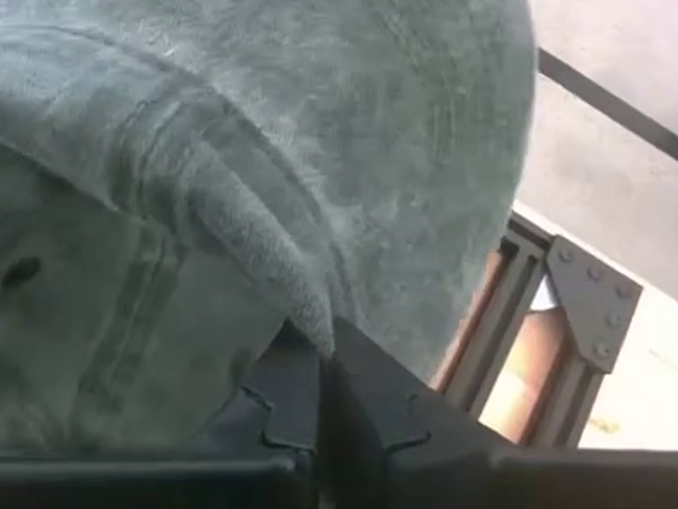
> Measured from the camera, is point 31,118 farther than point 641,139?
no
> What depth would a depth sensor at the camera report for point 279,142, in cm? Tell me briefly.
10.5 cm or so.
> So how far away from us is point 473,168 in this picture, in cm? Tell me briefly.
14.3 cm or so.
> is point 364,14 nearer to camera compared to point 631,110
yes
